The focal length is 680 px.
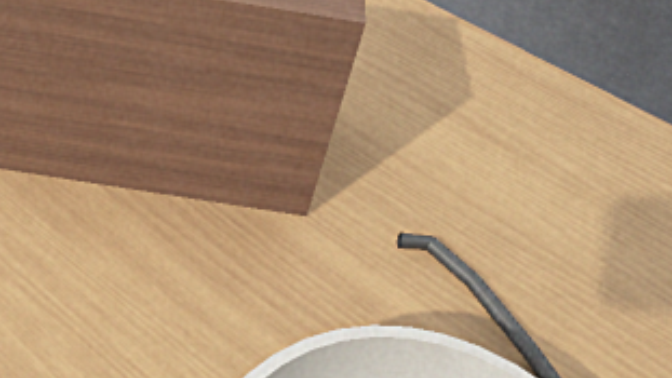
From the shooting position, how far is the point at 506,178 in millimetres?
258

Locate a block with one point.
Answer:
[154, 37]

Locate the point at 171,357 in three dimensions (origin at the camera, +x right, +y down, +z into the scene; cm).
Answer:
(-4.5, 4.6, 17.7)

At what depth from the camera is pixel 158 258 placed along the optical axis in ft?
0.650

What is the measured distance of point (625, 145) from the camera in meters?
0.287

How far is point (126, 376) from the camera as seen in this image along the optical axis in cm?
17.0

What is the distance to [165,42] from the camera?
0.569 feet

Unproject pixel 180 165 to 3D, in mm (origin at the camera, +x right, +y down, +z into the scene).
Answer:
(-49, -7, 206)

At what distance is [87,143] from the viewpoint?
199 millimetres

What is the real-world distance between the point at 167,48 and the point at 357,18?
49 mm

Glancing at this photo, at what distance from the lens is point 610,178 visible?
0.271 metres

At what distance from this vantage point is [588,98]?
0.304 metres
